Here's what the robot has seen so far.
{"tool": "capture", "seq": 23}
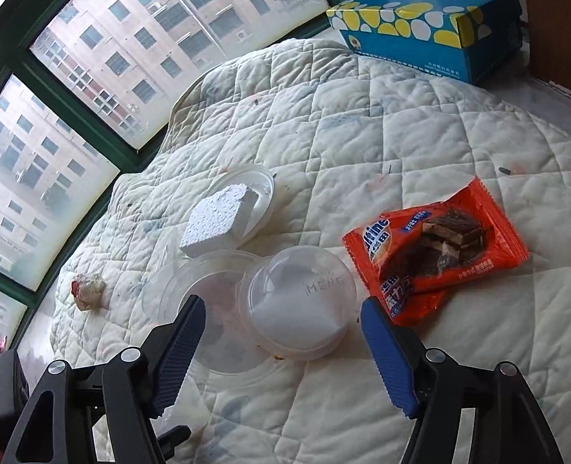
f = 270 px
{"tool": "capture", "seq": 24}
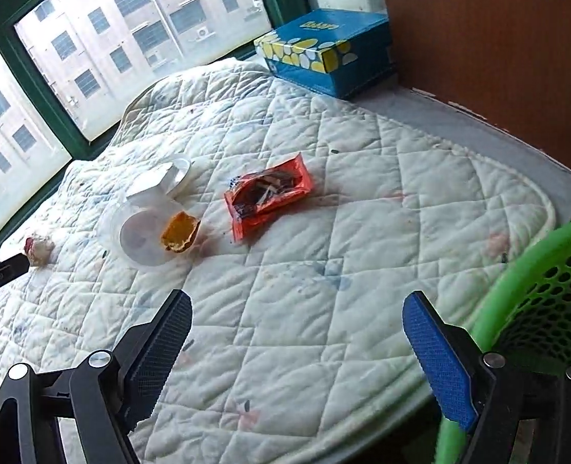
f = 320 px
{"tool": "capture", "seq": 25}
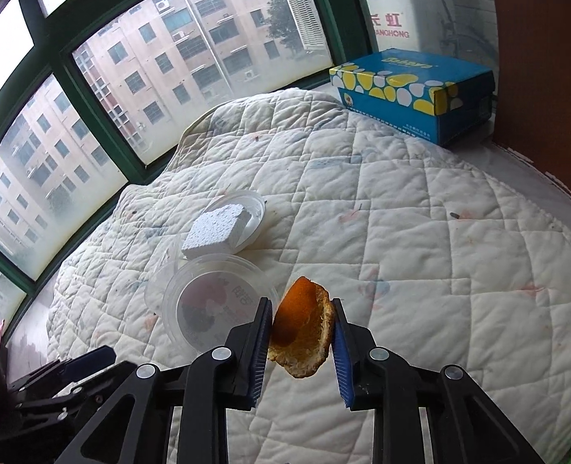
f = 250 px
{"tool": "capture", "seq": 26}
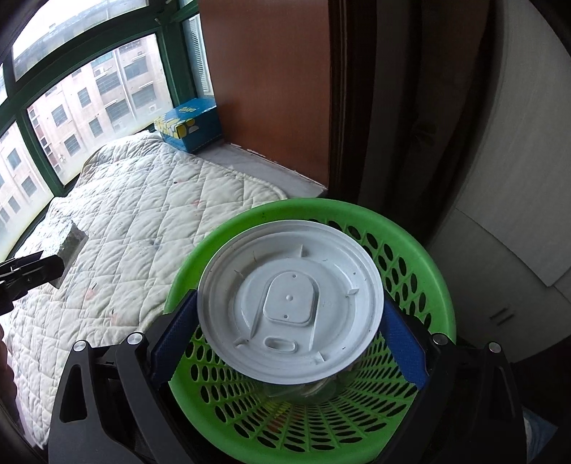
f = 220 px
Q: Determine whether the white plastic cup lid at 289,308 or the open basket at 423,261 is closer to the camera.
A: The white plastic cup lid.
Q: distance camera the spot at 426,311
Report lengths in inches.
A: 7.1 inches.
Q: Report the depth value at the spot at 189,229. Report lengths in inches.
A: 12.4 inches.
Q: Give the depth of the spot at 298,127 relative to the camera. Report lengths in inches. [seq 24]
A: 15.7 inches.
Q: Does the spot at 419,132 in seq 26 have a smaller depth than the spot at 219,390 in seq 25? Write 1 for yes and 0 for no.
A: 0
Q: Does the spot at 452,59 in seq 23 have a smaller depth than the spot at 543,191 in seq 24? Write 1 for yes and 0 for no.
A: 1
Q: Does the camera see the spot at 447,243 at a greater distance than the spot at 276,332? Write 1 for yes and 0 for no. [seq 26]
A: 1
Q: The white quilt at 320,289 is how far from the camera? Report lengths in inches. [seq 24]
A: 10.0 inches.
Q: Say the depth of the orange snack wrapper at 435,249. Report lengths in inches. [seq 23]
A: 5.4 inches.
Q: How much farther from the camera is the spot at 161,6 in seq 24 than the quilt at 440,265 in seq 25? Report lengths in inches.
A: 14.8 inches.
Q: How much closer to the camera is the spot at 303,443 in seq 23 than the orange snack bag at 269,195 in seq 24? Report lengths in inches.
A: 7.1 inches.
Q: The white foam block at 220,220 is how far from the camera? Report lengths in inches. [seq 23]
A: 8.3 inches.
